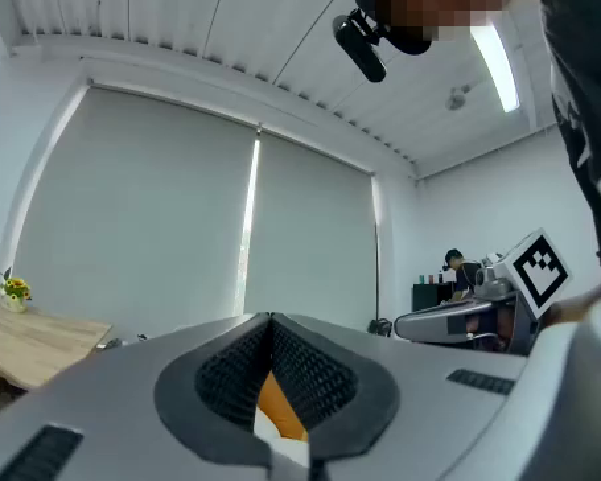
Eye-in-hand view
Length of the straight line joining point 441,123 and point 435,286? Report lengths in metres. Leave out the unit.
1.96

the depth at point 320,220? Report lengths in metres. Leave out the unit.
2.08

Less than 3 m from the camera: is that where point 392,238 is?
Yes

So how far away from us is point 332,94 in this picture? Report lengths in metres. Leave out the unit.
1.76

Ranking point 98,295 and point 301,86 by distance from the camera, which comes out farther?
point 301,86

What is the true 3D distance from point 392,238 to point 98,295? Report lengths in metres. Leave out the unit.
2.94

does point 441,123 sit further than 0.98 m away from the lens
Yes

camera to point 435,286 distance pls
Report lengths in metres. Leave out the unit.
2.24

